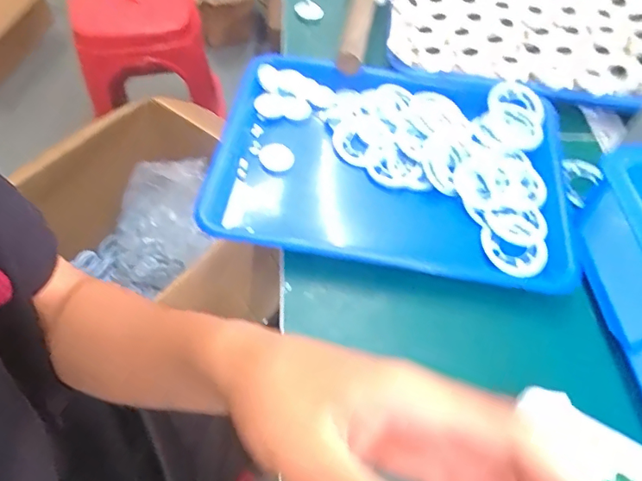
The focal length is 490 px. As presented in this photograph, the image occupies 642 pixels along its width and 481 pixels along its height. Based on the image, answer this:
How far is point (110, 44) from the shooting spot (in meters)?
1.128

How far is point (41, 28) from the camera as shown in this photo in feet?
5.894

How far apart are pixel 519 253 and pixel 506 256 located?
0.012 metres

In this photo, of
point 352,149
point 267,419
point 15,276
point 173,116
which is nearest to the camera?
point 267,419

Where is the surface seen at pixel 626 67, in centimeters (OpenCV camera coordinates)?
(34.8, -19.7, 55.3)

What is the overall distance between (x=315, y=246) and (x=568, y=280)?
0.213 m

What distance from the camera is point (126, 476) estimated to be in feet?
1.477

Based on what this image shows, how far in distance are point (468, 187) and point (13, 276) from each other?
14.96 inches

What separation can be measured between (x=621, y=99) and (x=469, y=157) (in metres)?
0.200

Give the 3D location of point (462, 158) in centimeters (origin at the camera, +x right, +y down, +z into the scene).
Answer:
(14.0, -8.1, 47.9)

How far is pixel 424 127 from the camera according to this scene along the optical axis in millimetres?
499

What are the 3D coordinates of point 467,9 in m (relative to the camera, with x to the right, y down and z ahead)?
(0.182, -0.288, 0.605)

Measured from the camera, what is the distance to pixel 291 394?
0.601 ft

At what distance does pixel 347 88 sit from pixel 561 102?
0.234 m

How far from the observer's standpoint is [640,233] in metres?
0.361

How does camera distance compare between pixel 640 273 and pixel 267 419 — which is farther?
pixel 640 273

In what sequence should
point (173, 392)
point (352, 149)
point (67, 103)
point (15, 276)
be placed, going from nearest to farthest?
point (173, 392) → point (15, 276) → point (352, 149) → point (67, 103)

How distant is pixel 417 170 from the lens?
47.6 centimetres

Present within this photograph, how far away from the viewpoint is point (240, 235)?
1.364ft

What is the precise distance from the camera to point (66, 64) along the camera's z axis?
6.061ft

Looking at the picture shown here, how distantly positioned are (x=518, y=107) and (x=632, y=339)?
260 millimetres

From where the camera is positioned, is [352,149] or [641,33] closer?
[352,149]

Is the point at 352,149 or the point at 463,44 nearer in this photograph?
the point at 352,149
